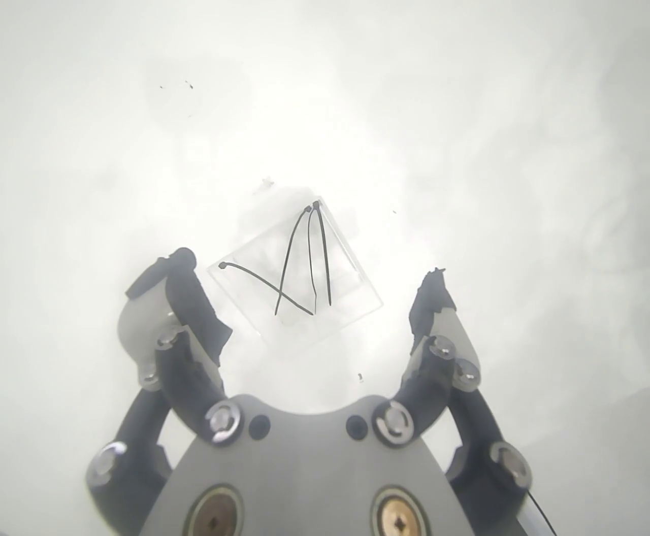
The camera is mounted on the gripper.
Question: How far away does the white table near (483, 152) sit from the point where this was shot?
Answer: 18.1 centimetres.

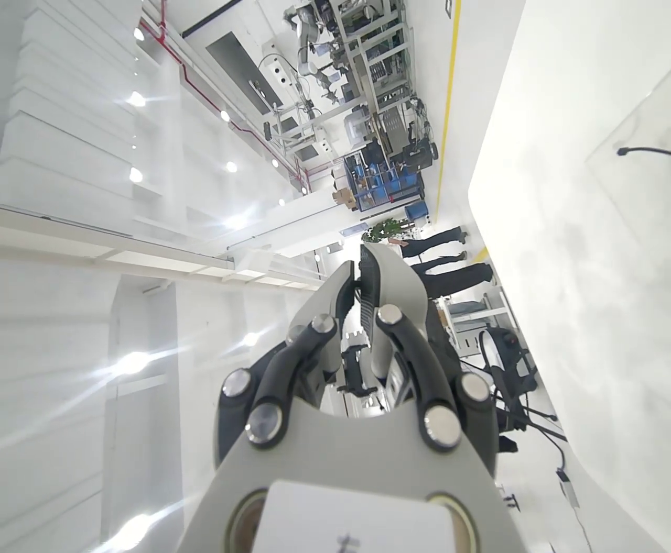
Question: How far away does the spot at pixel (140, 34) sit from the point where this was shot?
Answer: 398.9 centimetres.

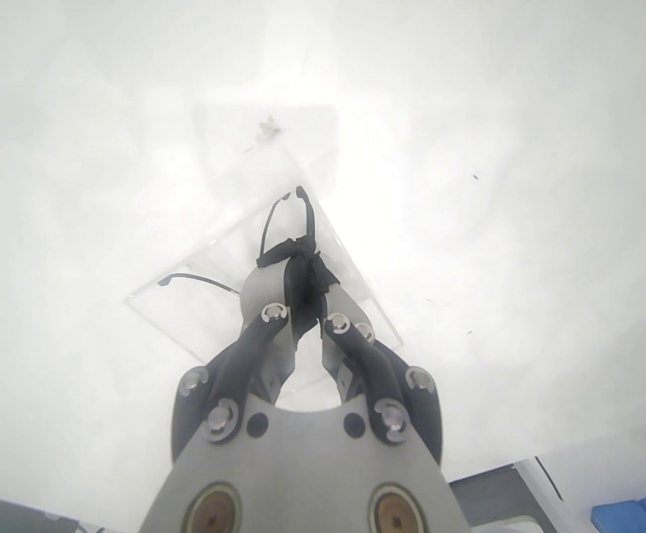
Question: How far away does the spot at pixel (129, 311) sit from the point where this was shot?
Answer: 15.1 centimetres.

